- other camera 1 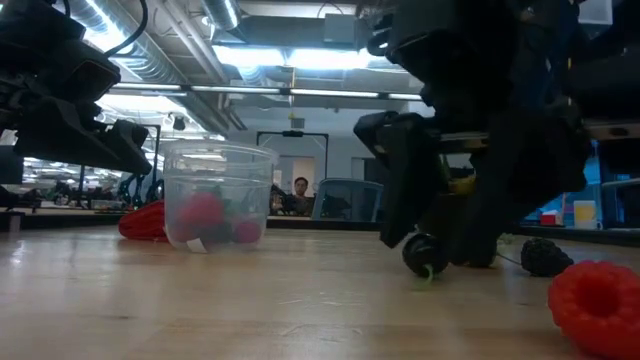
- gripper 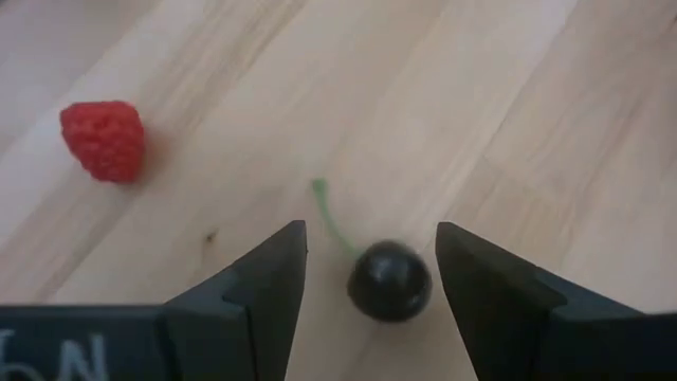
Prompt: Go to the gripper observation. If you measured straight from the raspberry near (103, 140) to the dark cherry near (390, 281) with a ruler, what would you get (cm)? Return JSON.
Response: {"answer_cm": 10.0}

